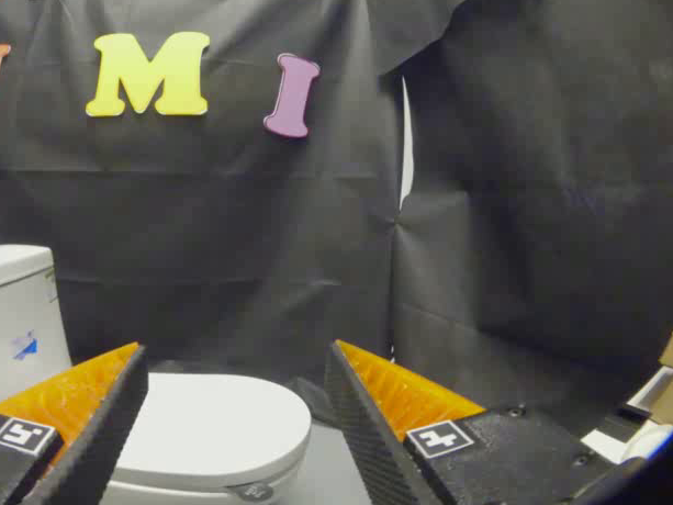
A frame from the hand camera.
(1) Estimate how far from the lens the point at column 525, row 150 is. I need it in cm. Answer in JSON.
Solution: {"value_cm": 60.2}
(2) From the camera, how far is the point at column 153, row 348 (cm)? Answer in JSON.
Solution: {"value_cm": 108.9}
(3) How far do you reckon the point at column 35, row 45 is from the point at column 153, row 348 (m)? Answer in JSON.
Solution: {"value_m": 1.300}
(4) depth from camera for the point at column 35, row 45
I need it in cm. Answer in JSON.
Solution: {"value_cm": 62.1}
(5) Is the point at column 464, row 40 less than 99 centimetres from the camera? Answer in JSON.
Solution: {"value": true}
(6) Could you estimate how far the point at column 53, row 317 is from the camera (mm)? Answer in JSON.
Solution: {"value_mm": 519}
